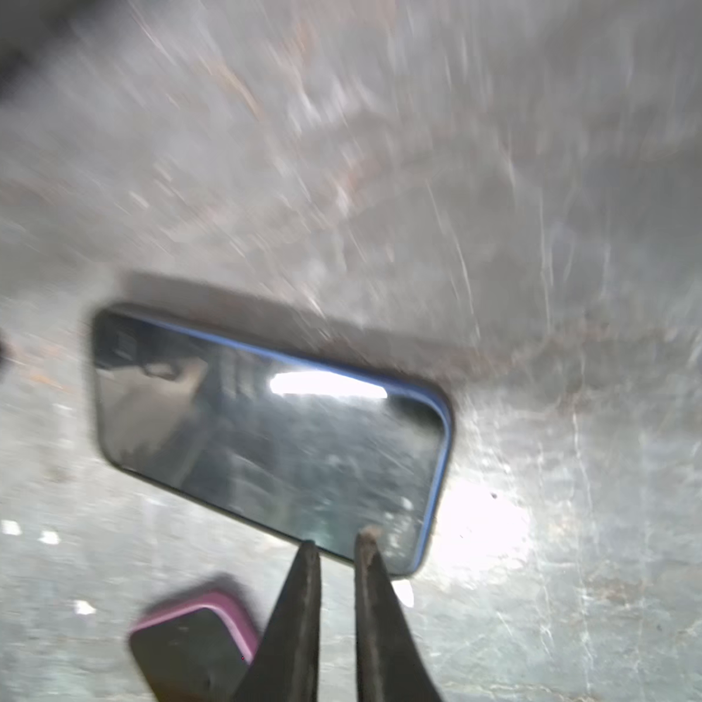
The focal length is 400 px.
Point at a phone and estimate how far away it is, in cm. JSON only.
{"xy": [306, 444], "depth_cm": 14.8}
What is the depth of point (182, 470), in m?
0.17
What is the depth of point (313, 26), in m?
0.14
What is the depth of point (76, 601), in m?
0.22
